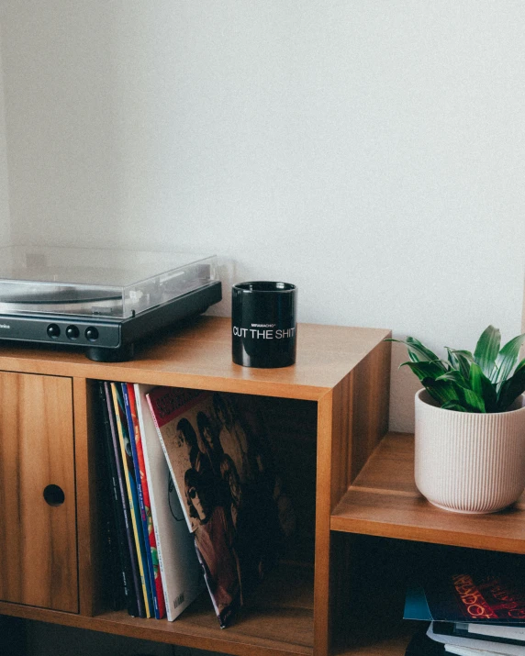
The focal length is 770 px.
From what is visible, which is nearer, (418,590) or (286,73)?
(418,590)

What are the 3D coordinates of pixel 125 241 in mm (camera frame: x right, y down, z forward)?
(-237, -149, 1326)

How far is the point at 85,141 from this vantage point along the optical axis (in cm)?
132

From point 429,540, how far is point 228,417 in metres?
0.37

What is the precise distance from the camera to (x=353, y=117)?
1.15 meters

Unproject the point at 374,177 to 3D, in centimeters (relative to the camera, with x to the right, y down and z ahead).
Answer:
(17, -23, 116)

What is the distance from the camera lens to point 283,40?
1170 mm

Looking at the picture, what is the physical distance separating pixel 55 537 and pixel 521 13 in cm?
94

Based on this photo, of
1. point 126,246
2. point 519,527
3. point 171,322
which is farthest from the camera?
point 126,246

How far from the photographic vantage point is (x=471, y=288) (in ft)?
3.73

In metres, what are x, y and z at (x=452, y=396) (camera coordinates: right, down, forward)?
(0.22, 0.08, 0.91)

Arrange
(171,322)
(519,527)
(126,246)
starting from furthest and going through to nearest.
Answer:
1. (126,246)
2. (171,322)
3. (519,527)

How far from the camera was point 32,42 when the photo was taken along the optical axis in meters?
1.31

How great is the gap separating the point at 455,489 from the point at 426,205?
0.45 m

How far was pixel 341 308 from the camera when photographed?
1211mm

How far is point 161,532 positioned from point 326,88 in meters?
0.69

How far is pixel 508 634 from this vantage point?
0.89 m

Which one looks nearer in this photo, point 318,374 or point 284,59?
point 318,374

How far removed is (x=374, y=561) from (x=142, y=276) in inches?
22.2

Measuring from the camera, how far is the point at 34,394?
99cm

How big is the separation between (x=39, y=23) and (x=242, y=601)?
99 centimetres

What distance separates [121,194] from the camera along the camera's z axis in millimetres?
1312

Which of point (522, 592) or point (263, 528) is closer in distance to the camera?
point (522, 592)
